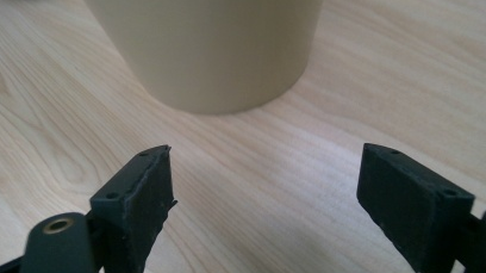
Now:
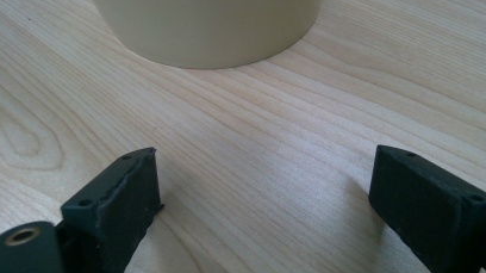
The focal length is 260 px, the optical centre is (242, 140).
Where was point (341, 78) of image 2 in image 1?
[319, 125]
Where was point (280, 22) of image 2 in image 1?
[268, 81]
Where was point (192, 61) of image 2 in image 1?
[199, 109]
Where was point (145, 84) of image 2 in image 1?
[163, 126]
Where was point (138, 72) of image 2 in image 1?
[158, 116]
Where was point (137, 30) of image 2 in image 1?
[157, 87]
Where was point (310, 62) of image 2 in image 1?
[295, 110]
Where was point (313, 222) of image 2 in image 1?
[283, 245]
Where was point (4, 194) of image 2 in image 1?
[60, 212]
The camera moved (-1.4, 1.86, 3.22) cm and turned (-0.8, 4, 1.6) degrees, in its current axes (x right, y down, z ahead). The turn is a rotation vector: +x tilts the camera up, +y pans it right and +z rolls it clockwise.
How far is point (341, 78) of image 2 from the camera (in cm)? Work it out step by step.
Same point in image 1: (319, 125)
Lens distortion: small
Without the rotation = (319, 125) rotated by (0.8, -4, -1.6) degrees = (299, 120)
Disparity in x = 299 − 341 = -42 px
Pixels from centre = 299 − 242 = 57 px
Depth = (focal length × move right − pixels from centre × move ahead) ÷ disparity = (260 × (-1.4) − 57 × 3.22) ÷ (-42) = (-364 − 183.54) ÷ (-42) = -547.54 ÷ (-42) = 13.0 cm
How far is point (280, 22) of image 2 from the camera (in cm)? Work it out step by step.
Same point in image 1: (268, 81)
Lens distortion: small
Without the rotation = (268, 81) rotated by (0.8, -4, -1.6) degrees = (248, 77)
Disparity in y = 77 − 22 = 55 px
Pixels from centre = 77 − 140 = -63 px
Depth = (focal length × move down − pixels from centre × move ahead) ÷ disparity = (260 × 1.86 − (-63) × 3.22) ÷ 55 = (483.6 − (-202.86)) ÷ 55 = 686.46 ÷ 55 = 12.5 cm
